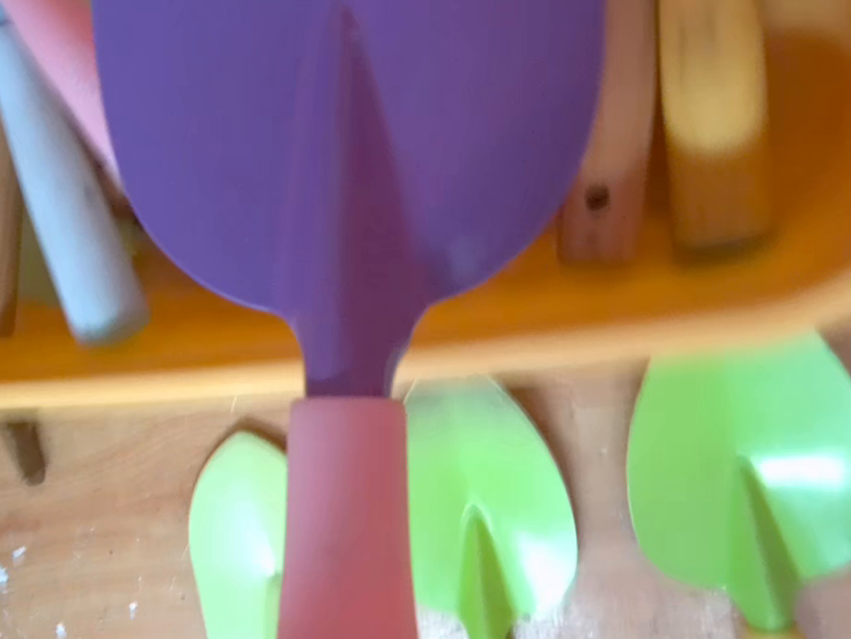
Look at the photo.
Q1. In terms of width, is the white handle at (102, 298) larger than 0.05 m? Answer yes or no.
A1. no

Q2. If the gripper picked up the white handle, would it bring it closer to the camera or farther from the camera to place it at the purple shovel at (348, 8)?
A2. closer

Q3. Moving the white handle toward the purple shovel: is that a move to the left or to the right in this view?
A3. right

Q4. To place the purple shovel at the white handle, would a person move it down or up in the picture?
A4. down

